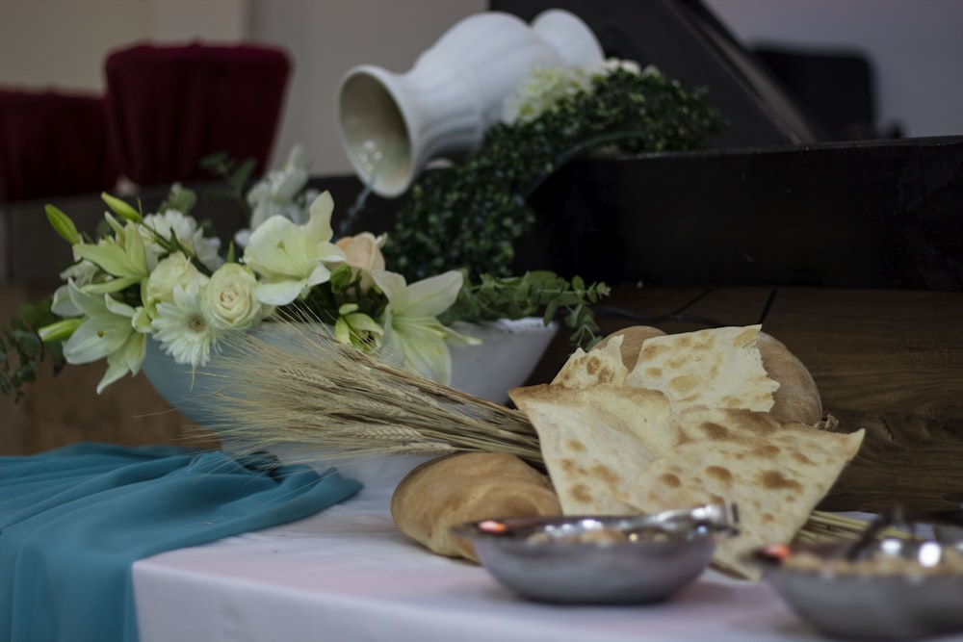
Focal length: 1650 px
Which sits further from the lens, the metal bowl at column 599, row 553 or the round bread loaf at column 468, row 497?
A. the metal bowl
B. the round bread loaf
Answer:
B. the round bread loaf
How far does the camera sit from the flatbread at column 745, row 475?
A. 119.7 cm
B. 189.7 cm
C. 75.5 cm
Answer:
A. 119.7 cm
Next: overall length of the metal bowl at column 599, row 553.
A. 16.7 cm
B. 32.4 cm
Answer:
A. 16.7 cm
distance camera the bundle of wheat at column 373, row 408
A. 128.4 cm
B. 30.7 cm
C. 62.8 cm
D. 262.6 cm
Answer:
A. 128.4 cm
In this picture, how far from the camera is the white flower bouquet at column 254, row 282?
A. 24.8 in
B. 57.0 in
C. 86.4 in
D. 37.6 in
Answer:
B. 57.0 in
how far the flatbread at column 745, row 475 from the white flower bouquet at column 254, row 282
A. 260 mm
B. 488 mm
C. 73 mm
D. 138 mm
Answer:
B. 488 mm
